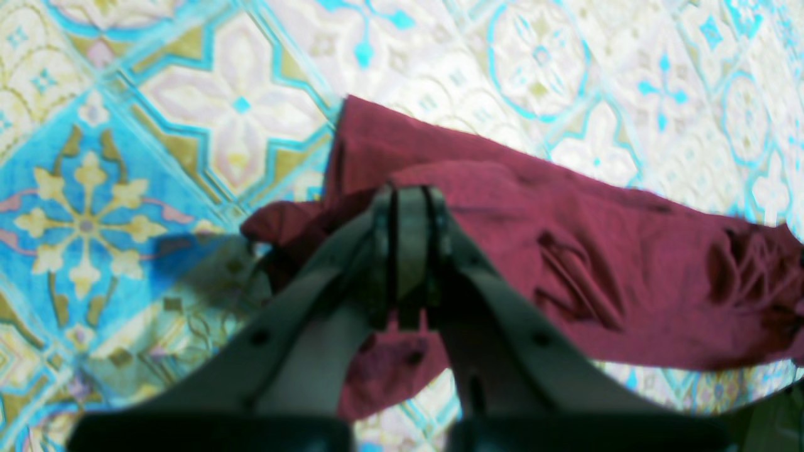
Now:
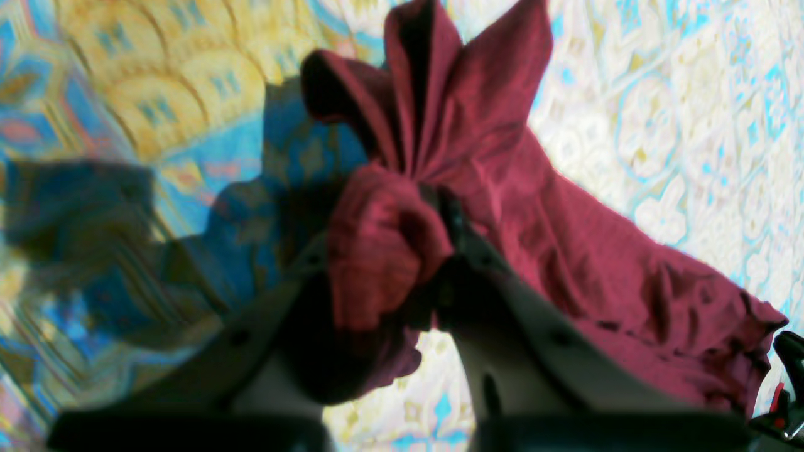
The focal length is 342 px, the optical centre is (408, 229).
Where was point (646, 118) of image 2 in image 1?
[532, 45]
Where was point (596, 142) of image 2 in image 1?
[465, 86]
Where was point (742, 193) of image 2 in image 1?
[716, 107]
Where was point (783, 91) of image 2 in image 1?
out of view
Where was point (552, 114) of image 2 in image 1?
[393, 65]
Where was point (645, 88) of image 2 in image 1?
[521, 10]
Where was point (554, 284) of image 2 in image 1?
hidden
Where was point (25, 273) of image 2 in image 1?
out of view
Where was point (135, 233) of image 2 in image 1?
out of view
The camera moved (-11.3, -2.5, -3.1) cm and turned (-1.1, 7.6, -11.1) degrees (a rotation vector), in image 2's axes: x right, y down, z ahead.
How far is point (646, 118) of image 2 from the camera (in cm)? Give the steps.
Match in image 1: (532, 45)
Lens distortion: small
Without the rotation = (532, 45) rotated by (1.1, -7.6, 11.1) degrees = (516, 67)
Disparity in x = 516 - 646 = -130 px
Pixels from centre = 516 - 408 = 108 px
Depth = (focal length * move right - pixels from centre * move ahead) / disparity = (342 * (-11.3) - 108 * (-3.1)) / (-130) = (-3864.6 - (-334.8)) / (-130) = -3529.8 / (-130) = 27.2 cm
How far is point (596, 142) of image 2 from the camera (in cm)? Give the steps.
Match in image 1: (465, 86)
Lens distortion: small
Without the rotation = (465, 86) rotated by (1.1, -7.6, 11.1) degrees = (446, 90)
Disparity in x = 446 - 596 = -150 px
Pixels from centre = 446 - 408 = 38 px
Depth = (focal length * move right - pixels from centre * move ahead) / disparity = (342 * (-11.3) - 38 * (-3.1)) / (-150) = (-3864.6 - (-117.8)) / (-150) = -3746.8 / (-150) = 25.0 cm
